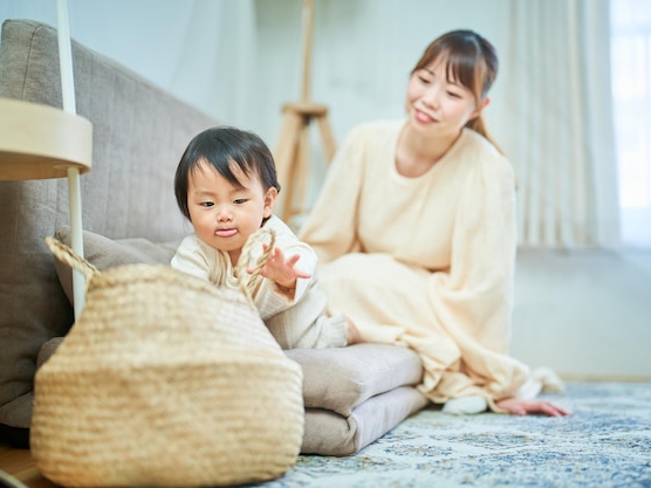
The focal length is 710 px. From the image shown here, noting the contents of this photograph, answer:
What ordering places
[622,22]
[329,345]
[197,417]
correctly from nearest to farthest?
1. [197,417]
2. [329,345]
3. [622,22]

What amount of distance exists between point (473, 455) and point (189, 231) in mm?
953

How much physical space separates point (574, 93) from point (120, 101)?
181 cm

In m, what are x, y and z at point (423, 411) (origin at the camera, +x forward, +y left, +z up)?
(1.83, -0.25, -0.43)

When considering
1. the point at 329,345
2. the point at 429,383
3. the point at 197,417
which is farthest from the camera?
the point at 429,383

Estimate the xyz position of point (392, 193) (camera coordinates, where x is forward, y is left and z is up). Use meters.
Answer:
(2.01, -0.19, 0.14)

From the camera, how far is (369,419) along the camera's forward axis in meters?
1.30

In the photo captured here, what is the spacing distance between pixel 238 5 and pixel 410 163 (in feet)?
4.24

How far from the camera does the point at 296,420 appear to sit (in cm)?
100

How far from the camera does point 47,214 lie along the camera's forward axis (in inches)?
53.5

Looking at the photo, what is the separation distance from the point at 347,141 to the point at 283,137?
681 mm

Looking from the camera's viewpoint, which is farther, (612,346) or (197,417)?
(612,346)

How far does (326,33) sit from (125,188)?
5.66ft

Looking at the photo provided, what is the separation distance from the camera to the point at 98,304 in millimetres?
951

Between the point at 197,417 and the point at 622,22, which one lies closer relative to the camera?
the point at 197,417

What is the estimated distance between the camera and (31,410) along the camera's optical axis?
4.07ft

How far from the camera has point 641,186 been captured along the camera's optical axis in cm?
268

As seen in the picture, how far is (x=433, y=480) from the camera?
40.1 inches

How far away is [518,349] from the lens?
2.81 meters

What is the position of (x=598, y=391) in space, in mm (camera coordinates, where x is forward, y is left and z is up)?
(2229, -857, -463)

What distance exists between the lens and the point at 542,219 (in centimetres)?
277

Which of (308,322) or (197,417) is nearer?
(197,417)

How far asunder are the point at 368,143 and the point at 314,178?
990 millimetres
